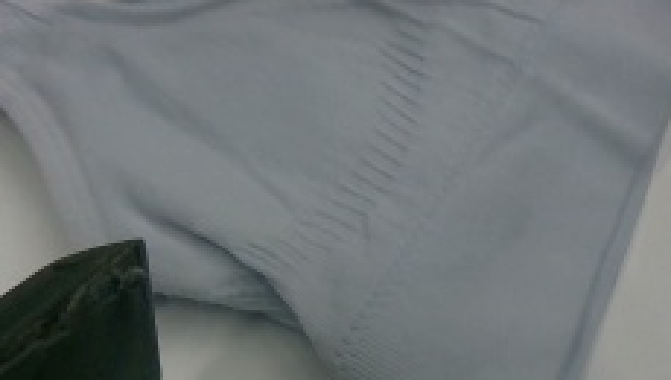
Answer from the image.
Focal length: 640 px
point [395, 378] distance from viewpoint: 16.2 cm
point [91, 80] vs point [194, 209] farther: Point [91, 80]
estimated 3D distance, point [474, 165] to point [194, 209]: 9.0 cm
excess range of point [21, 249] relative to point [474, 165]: 3.4 cm
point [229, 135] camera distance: 21.5 cm
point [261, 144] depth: 21.3 cm
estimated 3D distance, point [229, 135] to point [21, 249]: 9.2 cm
